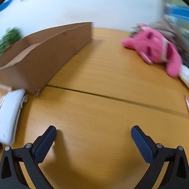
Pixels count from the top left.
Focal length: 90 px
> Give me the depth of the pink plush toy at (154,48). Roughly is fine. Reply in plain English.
The depth of the pink plush toy at (154,48) is 19 cm.
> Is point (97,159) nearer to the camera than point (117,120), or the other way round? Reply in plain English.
From the camera's viewpoint, the closer of point (117,120) and point (97,159) is point (97,159).
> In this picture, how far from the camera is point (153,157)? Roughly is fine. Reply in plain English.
From where the picture was taken, point (153,157) is about 5 cm away.
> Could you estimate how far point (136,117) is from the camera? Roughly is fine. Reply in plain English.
Point (136,117) sits 13 cm from the camera.
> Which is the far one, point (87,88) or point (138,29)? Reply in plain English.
Looking at point (87,88) and point (138,29), the one further back is point (138,29).
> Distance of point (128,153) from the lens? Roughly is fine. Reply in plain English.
In camera coordinates, point (128,153) has a depth of 9 cm.
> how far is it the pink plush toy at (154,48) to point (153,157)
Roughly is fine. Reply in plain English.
The real-world distance between the pink plush toy at (154,48) and point (153,157) is approximately 26 cm.
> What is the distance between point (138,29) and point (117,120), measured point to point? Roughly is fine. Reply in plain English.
Point (117,120) lies at a distance from point (138,29) of about 42 cm.
